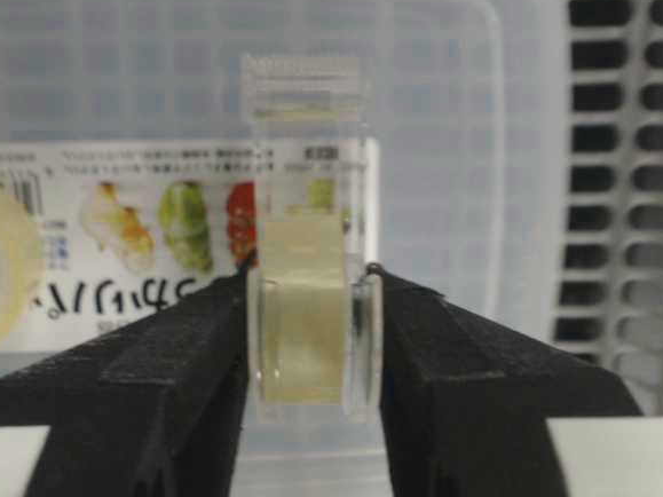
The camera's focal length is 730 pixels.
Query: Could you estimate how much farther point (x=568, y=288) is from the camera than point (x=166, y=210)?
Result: Approx. 3.6 inches.
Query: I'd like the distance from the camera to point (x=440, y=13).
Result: Approx. 6.9 inches.
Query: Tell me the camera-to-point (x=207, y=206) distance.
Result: Approx. 7.0 inches.
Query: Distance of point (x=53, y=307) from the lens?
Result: Approx. 7.2 inches.
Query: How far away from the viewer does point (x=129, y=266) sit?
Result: Approx. 7.1 inches.
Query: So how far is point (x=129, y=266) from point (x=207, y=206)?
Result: Approx. 1.0 inches.
